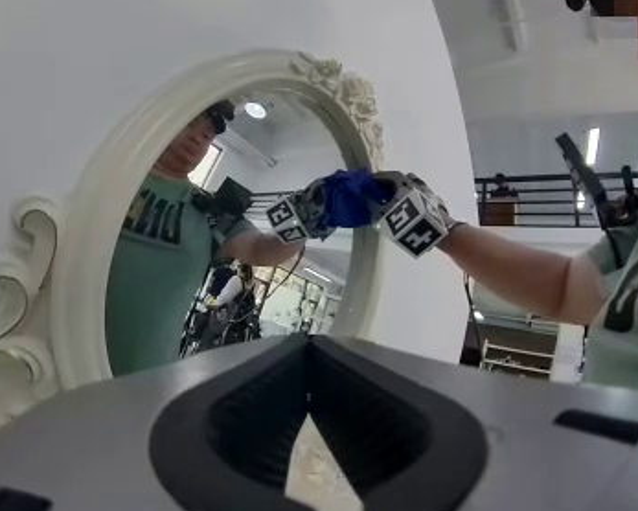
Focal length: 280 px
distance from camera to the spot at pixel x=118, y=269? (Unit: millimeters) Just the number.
247

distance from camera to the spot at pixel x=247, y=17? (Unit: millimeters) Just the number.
289

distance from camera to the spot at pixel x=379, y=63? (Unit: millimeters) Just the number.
592

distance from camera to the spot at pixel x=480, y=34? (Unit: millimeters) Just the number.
3328

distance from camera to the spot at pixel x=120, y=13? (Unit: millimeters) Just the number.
176

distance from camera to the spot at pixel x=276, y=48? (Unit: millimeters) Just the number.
316

